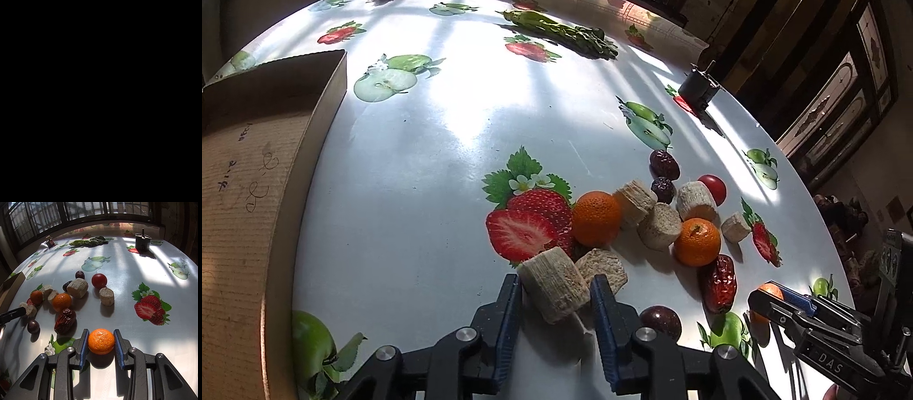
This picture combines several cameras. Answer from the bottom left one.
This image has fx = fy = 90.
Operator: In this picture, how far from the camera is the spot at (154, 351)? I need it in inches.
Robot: 4 inches.
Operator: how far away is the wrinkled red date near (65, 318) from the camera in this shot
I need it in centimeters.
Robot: Roughly 13 centimeters.
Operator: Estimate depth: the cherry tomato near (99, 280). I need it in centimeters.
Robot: The cherry tomato near (99, 280) sits about 17 centimeters away.
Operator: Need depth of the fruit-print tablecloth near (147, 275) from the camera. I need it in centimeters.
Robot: About 20 centimeters.
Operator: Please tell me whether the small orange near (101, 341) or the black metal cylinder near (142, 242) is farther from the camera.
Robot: The black metal cylinder is the farther one.
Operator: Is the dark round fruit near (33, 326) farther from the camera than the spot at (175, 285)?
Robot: No.
